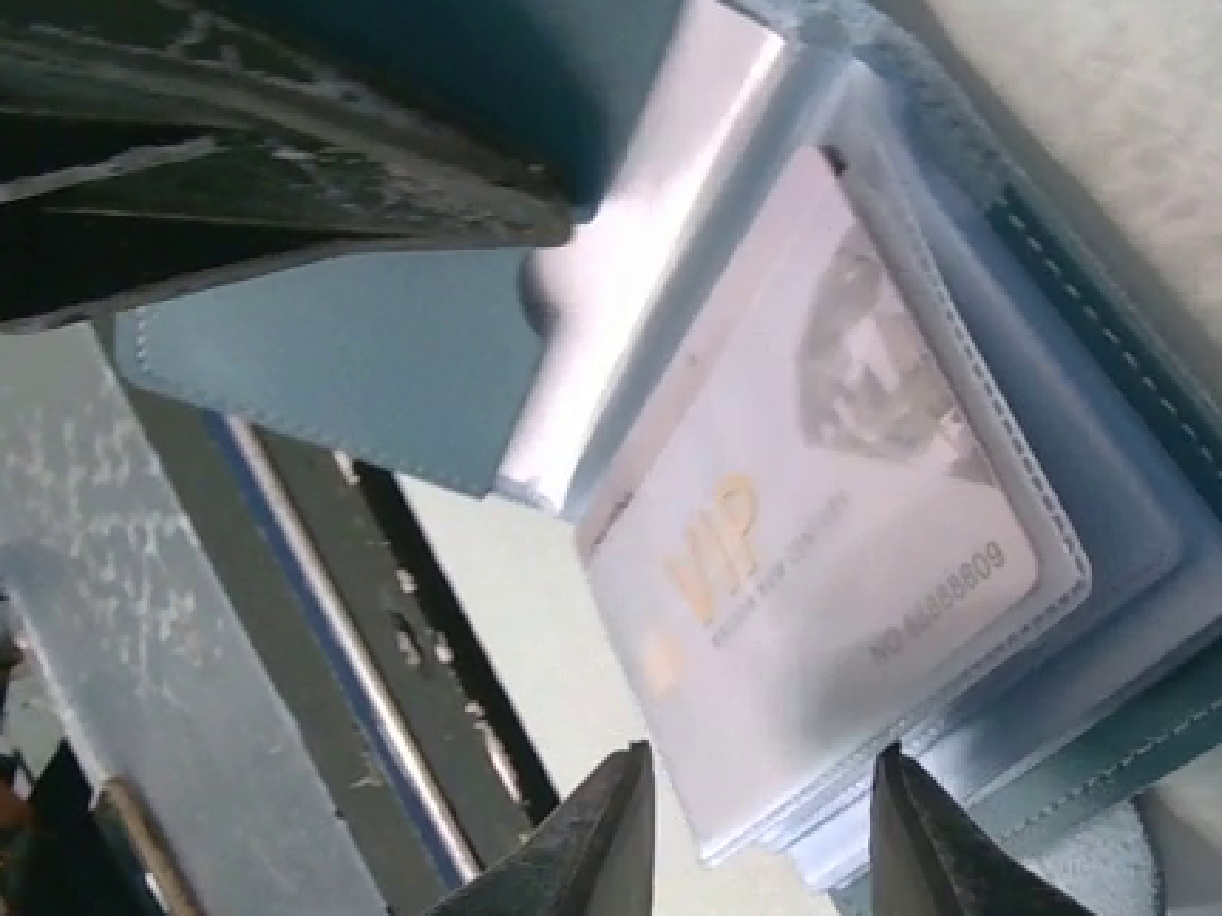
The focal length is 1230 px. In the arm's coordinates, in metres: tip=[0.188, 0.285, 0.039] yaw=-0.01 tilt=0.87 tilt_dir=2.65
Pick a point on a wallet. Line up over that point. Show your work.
Wallet: at (474, 367)
Where the gripper would land: (802, 750)
Offset right in the image ≈ -0.064 m
Offset up in the image ≈ 0.034 m
Image right, in the arm's axes = (cos(yaw), sin(yaw)) = (cos(-0.01), sin(-0.01)) = (1.000, -0.010)
Image up, in the arm's axes = (-sin(yaw), cos(yaw)) = (0.010, 1.000)
Move = offset right × image right + offset up × image up = -0.064 × (1.000, -0.010) + 0.034 × (0.010, 1.000) = (-0.064, 0.035) m
Goal = tip + move = (0.188, 0.285) + (-0.064, 0.035) = (0.124, 0.320) m
Distance to move = √((-0.064)² + 0.035²) = 0.073 m
Lined up before moving (within 0.02 m)? 0.073 ≥ 0.02, so no
